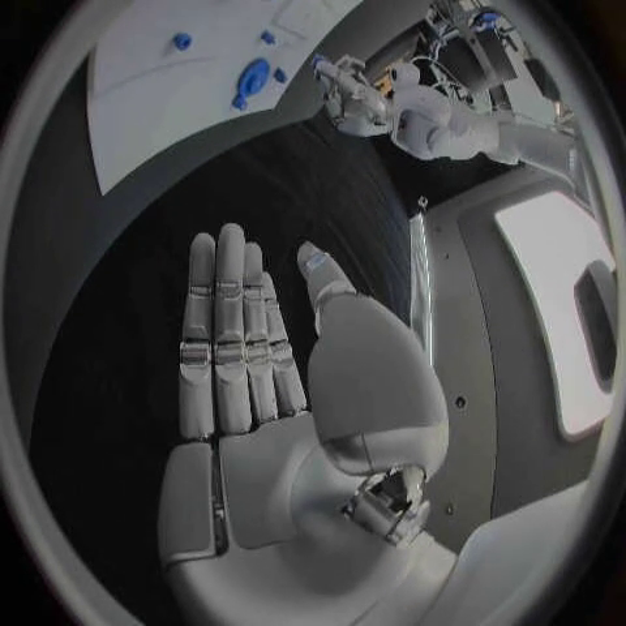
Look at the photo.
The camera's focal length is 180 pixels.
Operator: Depth-wise, which is further back, the point at (399, 192) or the point at (271, 124)? Return JSON.
Robot: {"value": "point at (399, 192)"}
Operator: From this vantage point, how far off is the point at (393, 202) (cm)? Return JSON.
Robot: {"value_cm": 198}
Operator: In this picture, how far from the camera is the point at (438, 202) (cm)? Return JSON.
Robot: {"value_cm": 217}
Operator: I wonder if the point at (454, 300) is further away from the camera than the point at (404, 287). Return JSON.
Robot: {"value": false}
